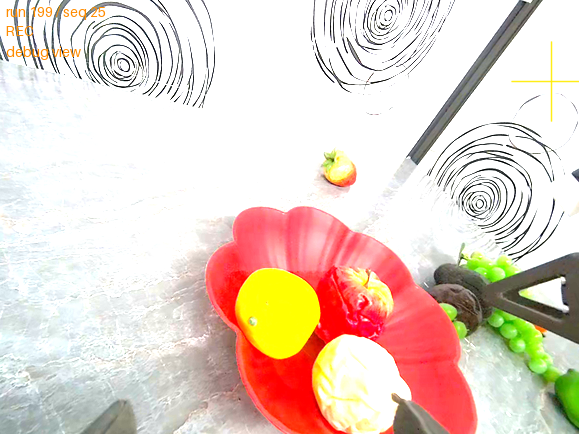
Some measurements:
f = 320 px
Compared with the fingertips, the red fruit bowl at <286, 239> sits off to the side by 0.027 m to the right.
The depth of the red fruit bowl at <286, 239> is 0.355 m.
